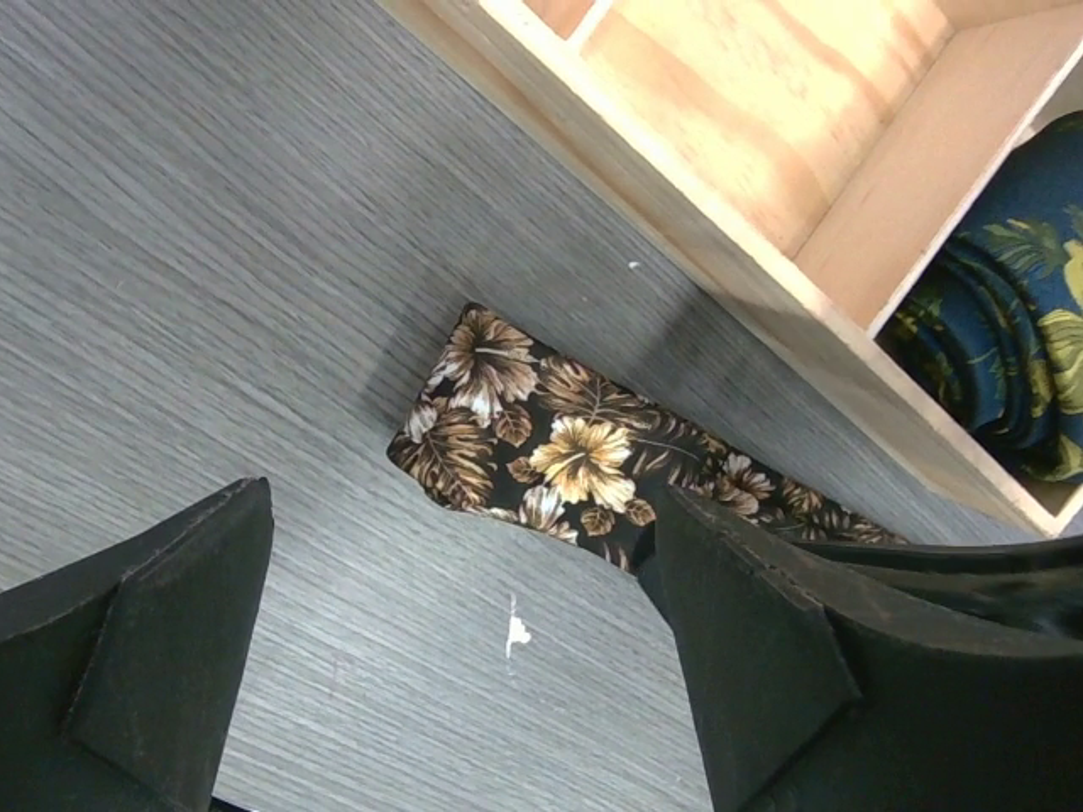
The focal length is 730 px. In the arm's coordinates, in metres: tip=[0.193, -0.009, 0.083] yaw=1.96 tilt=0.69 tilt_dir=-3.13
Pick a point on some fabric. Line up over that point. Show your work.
Fabric: pixel (1034, 334)
Where the gripper would land: (411, 437)
Gap right in the image: about 0.157 m
Gap up in the image: about 0.027 m
Image right, in the arm's axes = (cos(yaw), sin(yaw)) = (cos(1.96), sin(1.96)) = (-0.379, 0.925)
Image up, in the arm's axes = (-sin(yaw), cos(yaw)) = (-0.925, -0.379)
Move = gap right * image right + gap up * image up = 0.157 * (-0.379, 0.925) + 0.027 * (-0.925, -0.379) = (-0.084, 0.135) m
Target = tip + move = (0.193, -0.009) + (-0.084, 0.135) = (0.109, 0.126) m
Length of the move = sqrt((-0.084)^2 + 0.135^2) = 0.159 m
Lined up to begin with (within 0.02 m)? 0.159 >= 0.02, so no
